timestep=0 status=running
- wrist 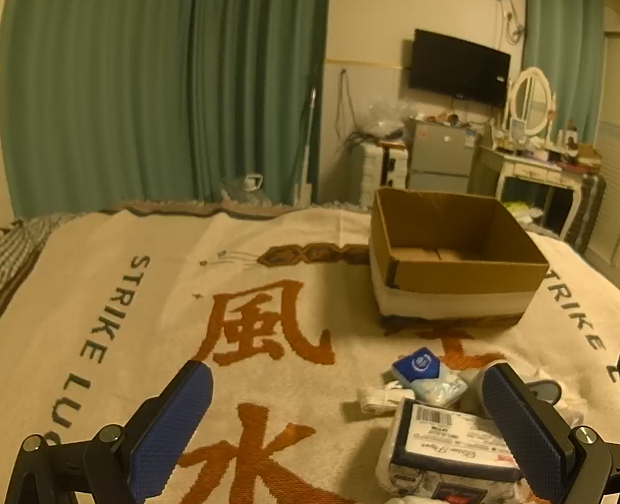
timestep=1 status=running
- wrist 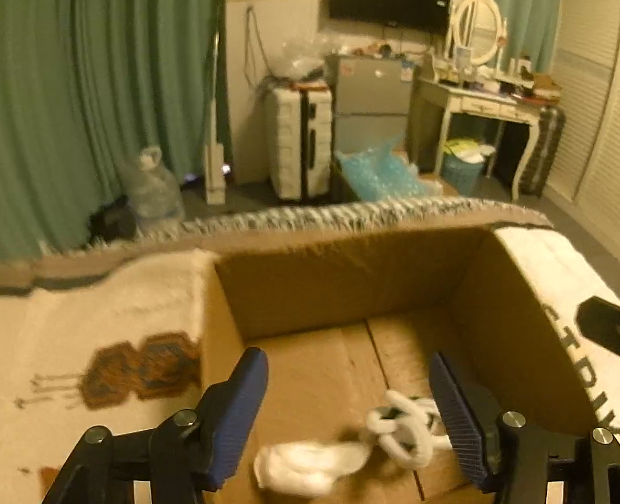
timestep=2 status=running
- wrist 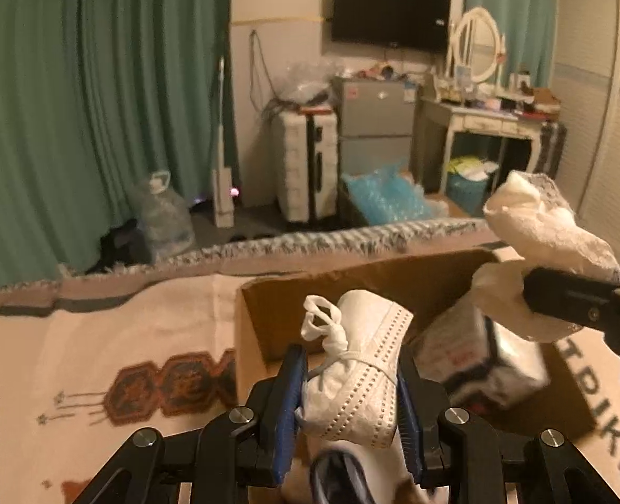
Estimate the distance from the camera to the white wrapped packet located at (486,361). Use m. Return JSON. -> {"answer_m": 0.17}
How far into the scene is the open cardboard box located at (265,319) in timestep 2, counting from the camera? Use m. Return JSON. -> {"answer_m": 0.25}
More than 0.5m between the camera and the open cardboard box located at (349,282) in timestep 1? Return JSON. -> {"answer": false}
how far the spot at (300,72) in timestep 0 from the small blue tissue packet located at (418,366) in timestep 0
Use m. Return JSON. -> {"answer_m": 2.12}
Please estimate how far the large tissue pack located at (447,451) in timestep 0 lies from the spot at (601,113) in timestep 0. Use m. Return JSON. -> {"answer_m": 3.02}
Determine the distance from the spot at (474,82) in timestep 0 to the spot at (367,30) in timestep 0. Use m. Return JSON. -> {"answer_m": 0.79}
